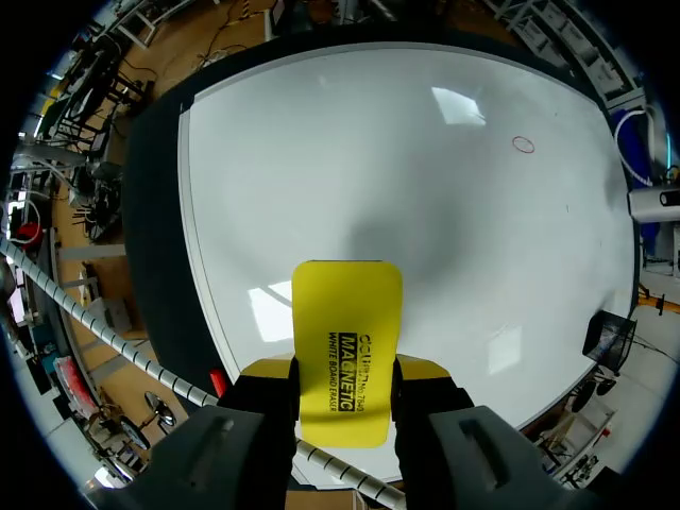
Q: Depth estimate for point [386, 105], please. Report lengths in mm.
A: about 174 mm
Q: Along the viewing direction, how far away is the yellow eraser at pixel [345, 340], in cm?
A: about 8.8 cm
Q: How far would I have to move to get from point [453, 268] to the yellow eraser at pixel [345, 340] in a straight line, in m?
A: about 0.140 m
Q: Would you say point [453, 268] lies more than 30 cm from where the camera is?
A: no
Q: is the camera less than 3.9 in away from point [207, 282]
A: no
